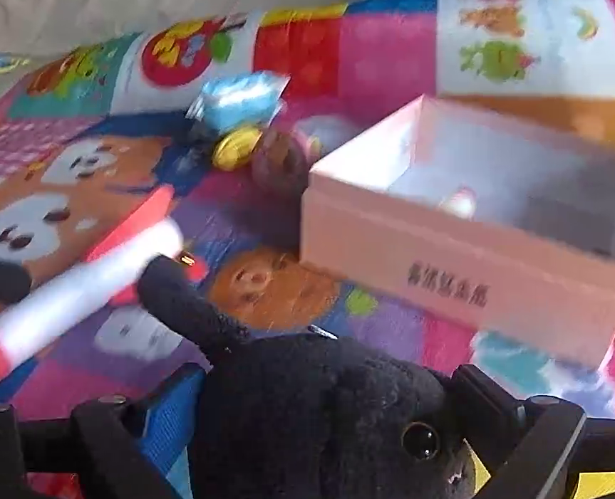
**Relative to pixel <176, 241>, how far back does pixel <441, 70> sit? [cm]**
16.2 centimetres.

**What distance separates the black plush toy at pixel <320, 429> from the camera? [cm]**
10.0 centimetres.

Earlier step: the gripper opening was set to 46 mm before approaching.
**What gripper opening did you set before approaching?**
46 mm

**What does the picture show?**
A black plush toy is at the gripper in the foreground, with an open pink box and a few small items behind it on a colourful cartoon-patterned surface.

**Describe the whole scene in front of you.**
Your gripper is around a black plush toy with a shiny round eye, at the bottom of the view. Behind it on the right is an open pink box with dark lettering on its side, and on the left is a white cylindrical object near something red. A blue shiny packet and a yellow item lie further back, all on a brightly coloured surface printed with cartoon animals.

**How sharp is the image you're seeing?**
Somewhat soft and blurry

